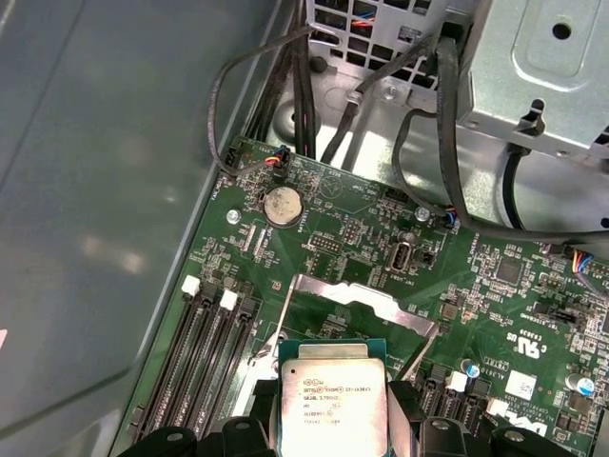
Question: Is it the case that the spot at (x=29, y=221) is closer to the camera than the cpu cover located at (x=354, y=298)?
Answer: yes

Question: does the spot at (x=164, y=204) sit further than 39 centimeters away from the lens
Answer: no

Question: what depth is the spot at (x=288, y=151) at
Round it. Answer in a sentence.
Answer: In this image, the depth of the spot at (x=288, y=151) is roughly 19 centimeters.

Question: Estimate the distance between the camera and the spot at (x=247, y=355). Round it. Answer in a sentence.
Answer: Along the camera's viewing axis, the spot at (x=247, y=355) is 19 centimeters out.

Question: Which of the spot at (x=576, y=153) or the spot at (x=587, y=414) is the shorter distance from the camera? Answer in a sentence.
Answer: Between the spot at (x=576, y=153) and the spot at (x=587, y=414), the one more in the foreground is the spot at (x=576, y=153).

